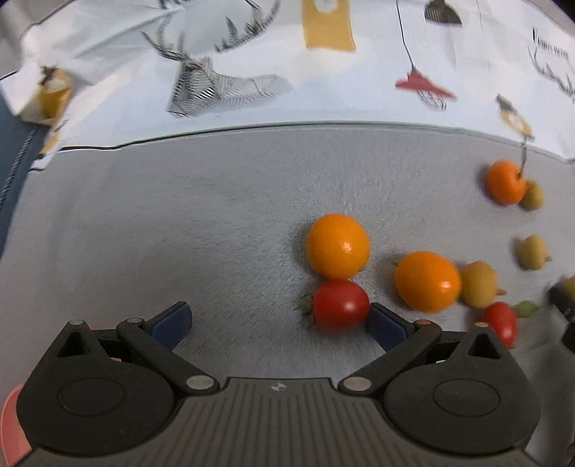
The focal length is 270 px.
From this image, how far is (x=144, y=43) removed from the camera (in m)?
0.255

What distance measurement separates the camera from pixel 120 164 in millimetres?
209

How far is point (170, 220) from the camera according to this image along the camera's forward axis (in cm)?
18.3

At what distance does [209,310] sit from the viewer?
6.15 inches

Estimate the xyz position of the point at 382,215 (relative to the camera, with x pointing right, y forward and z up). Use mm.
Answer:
(70, 175, 17)

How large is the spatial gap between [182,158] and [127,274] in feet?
0.343

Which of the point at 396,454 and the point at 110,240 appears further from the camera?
the point at 110,240

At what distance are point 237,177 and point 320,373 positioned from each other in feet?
0.477

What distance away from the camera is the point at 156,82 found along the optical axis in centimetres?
25.0

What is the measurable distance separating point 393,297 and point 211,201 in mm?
139

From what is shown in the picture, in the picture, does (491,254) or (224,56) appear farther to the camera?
(224,56)

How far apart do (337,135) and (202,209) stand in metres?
0.123

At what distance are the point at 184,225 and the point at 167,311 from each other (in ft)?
0.266

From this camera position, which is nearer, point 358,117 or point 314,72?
point 358,117

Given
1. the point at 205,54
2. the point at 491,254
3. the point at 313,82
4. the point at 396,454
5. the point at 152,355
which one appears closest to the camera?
the point at 396,454

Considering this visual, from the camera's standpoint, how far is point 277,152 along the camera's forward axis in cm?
20.2

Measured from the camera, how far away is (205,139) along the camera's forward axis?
0.699ft

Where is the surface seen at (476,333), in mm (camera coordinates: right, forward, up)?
(73, 76, -35)

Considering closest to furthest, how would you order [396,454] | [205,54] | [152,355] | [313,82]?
[396,454], [152,355], [313,82], [205,54]

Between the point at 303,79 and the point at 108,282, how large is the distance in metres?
0.254

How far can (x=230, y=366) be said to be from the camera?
142 mm

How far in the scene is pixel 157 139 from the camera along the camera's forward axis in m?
0.219

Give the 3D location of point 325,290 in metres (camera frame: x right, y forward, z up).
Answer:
(0.024, 0.140, -0.027)
